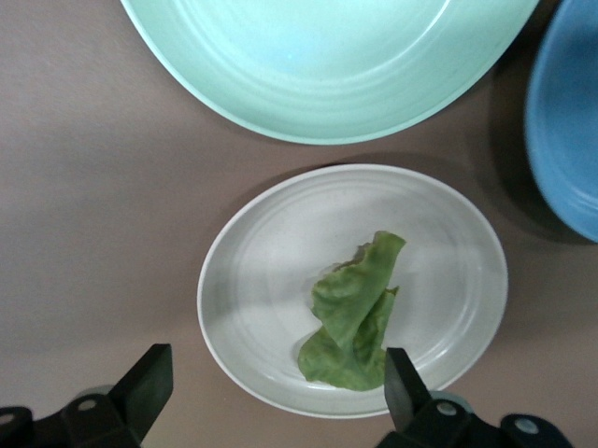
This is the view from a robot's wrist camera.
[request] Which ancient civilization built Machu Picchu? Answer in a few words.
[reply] The Inca civilization
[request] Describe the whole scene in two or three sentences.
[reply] A white plate with a piece of green lettuce on it sits on a plain brownish surface. Part of a mint-green dish shows at the top, and part of a blue dish shows at the right. Two black gripper fingers reach in from the bottom edge.
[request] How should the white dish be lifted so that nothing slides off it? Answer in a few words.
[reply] Hold the rim and keep it level.
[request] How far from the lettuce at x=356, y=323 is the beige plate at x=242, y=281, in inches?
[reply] 3.2 inches
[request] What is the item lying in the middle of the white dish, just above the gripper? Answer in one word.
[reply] Lettuce
